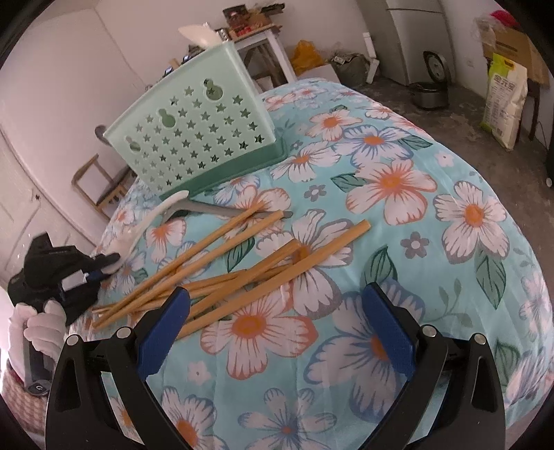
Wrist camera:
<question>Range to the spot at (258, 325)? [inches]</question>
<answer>Approximately 4.6 in</answer>
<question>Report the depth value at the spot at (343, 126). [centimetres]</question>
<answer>Approximately 20.7 cm</answer>
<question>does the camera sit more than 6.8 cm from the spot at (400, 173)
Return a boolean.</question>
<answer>True</answer>
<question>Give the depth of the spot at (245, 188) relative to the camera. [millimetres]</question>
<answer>Approximately 206 mm</answer>
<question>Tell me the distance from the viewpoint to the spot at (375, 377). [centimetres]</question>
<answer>Approximately 7.3 cm</answer>
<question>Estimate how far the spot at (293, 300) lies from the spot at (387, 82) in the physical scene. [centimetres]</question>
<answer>Approximately 227.1 cm</answer>
